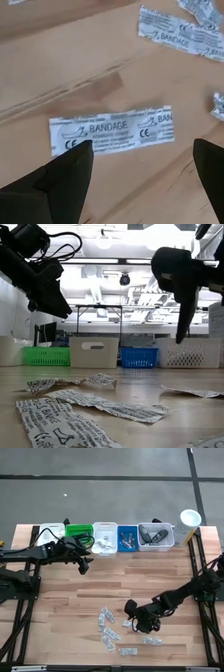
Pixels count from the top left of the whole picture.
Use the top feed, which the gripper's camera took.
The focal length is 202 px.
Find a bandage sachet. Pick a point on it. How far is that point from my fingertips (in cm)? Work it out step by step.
Where the fingertips would meet: pixel (147, 146), depth ~ 10.9 cm
Bandage sachet: pixel (111, 130), depth ~ 14.0 cm
Forward = object depth - fingertip depth = 14.0 - 10.9 = 3.1 cm
Right of the fingertips ~ -2.2 cm
Down from the fingertips ~ -0.6 cm
Straight-line distance = sqrt(forward**2 + right**2 + down**2) = sqrt(3.1**2 + (-2.2)**2 + (-0.6)**2) = 3.8 cm
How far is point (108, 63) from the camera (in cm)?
14.5
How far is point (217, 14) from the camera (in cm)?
19.3
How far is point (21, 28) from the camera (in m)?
0.125
